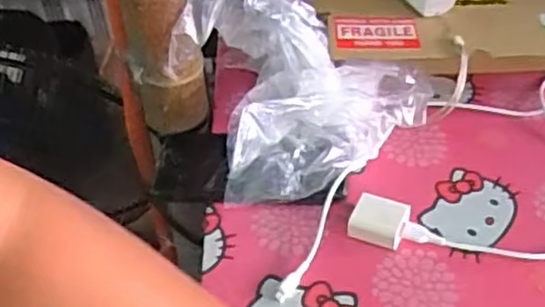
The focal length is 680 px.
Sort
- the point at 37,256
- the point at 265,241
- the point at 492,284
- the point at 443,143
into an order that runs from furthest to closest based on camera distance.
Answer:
the point at 443,143 → the point at 265,241 → the point at 492,284 → the point at 37,256

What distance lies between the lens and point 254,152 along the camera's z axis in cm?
53.9

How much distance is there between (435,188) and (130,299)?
311 mm

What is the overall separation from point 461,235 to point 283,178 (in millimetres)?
150

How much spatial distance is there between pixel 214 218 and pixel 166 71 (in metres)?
0.13

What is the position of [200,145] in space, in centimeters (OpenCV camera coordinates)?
(-6.5, -0.7, 64.7)

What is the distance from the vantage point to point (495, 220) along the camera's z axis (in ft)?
1.76

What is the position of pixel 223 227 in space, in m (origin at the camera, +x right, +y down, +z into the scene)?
(-0.038, 0.060, 0.554)

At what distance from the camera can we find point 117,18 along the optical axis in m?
0.58

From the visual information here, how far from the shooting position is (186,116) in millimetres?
616

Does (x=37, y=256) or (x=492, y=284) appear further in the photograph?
(x=492, y=284)

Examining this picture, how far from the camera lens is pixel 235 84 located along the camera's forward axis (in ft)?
2.30

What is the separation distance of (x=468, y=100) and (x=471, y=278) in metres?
0.22

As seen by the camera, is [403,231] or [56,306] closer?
[56,306]

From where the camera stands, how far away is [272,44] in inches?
23.43

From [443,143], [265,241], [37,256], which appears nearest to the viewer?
[37,256]

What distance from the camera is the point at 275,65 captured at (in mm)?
615

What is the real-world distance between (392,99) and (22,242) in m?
0.33

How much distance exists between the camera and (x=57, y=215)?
0.34 m

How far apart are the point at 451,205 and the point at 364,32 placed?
0.17 metres

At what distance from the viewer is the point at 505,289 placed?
48.6 cm

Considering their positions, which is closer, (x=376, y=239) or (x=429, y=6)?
(x=376, y=239)

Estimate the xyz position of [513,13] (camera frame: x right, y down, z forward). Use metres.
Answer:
(0.231, -0.134, 0.637)
